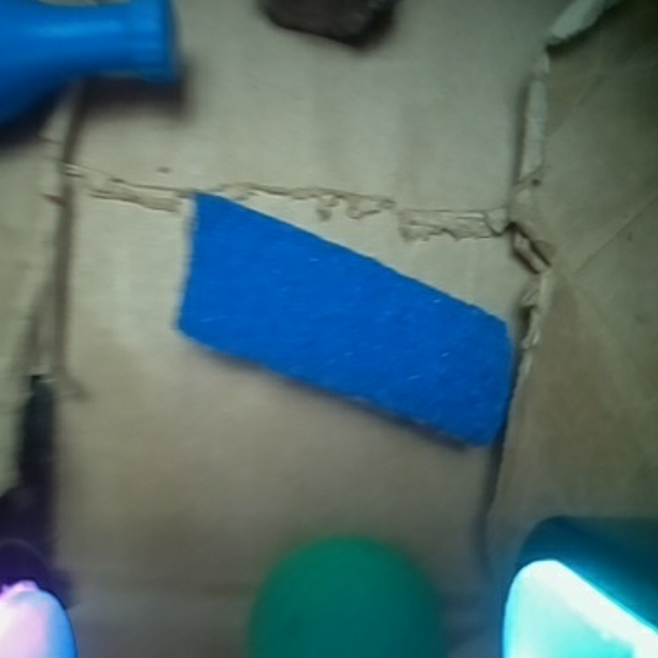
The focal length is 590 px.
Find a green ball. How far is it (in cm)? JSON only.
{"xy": [348, 639], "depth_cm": 10.7}
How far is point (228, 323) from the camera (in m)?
0.116
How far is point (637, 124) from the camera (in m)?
0.129
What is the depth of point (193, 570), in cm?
13.9
